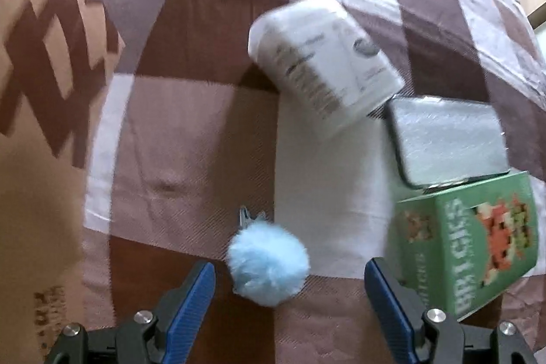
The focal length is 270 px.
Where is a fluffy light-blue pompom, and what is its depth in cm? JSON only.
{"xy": [268, 266], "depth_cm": 12.1}
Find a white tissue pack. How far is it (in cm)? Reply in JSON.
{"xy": [325, 61], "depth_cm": 12.9}
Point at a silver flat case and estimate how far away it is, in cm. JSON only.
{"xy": [447, 139], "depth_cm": 17.7}
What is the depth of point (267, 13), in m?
0.17
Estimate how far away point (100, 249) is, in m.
0.13
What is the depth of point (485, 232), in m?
0.13
